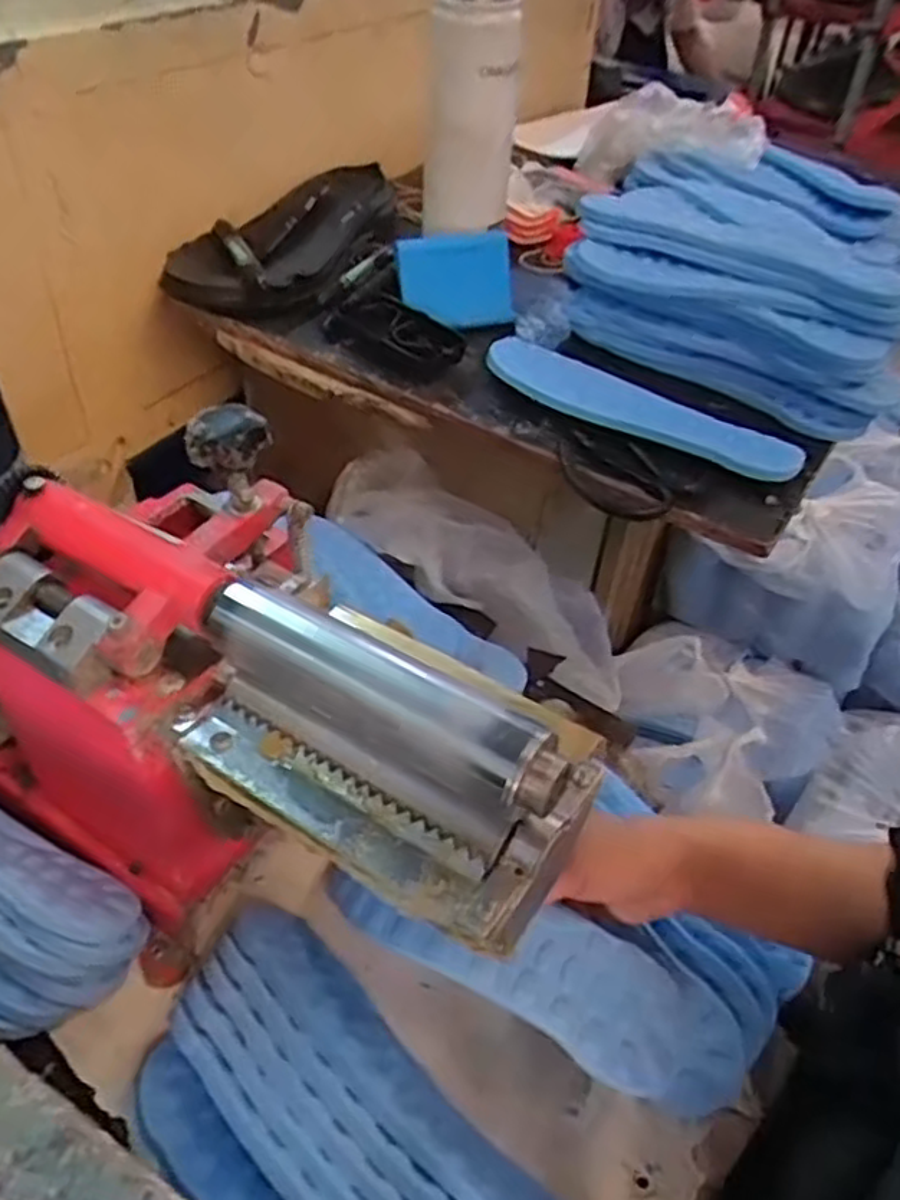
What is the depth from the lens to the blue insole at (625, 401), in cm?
65.4
